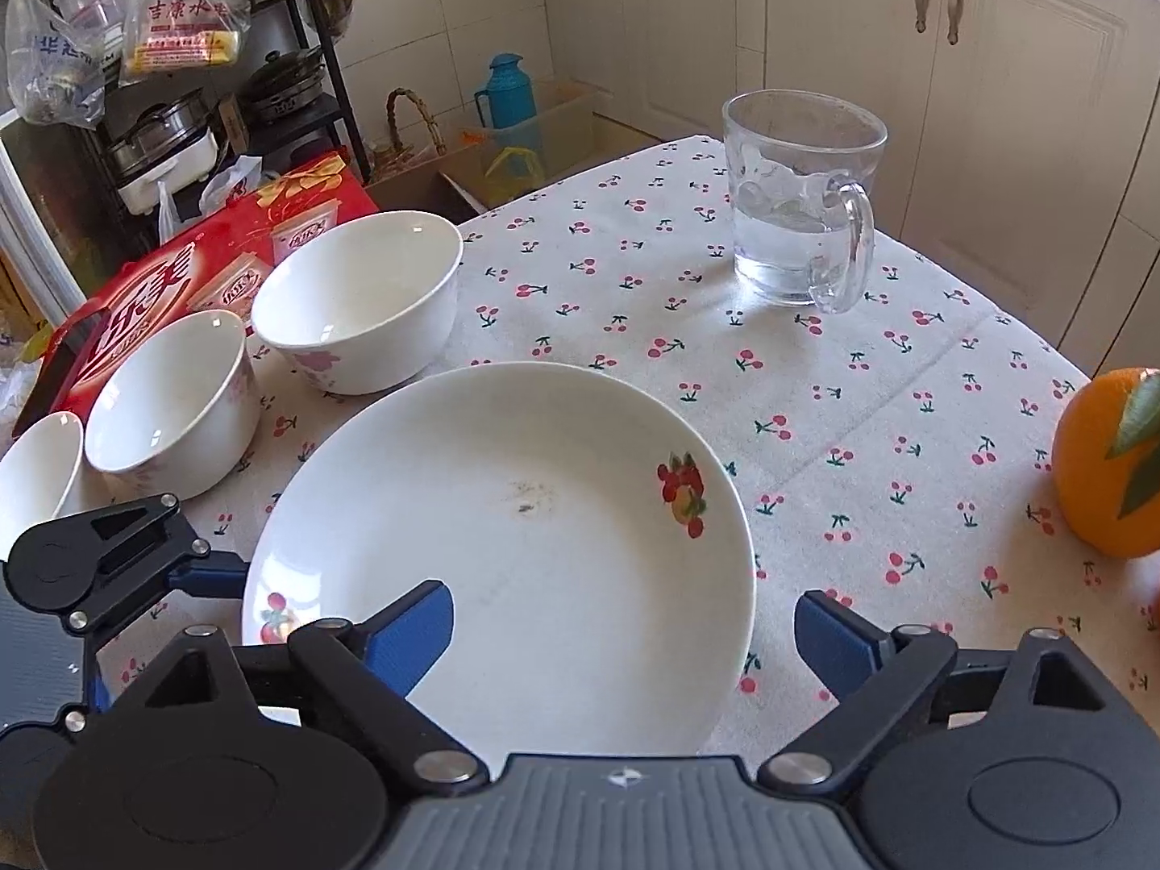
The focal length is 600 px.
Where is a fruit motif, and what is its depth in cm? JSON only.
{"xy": [684, 493], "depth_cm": 21.3}
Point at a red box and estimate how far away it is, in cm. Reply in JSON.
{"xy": [202, 264], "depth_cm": 45.8}
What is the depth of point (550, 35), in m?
1.504
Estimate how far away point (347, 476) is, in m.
0.228
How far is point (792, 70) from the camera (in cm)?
97.9
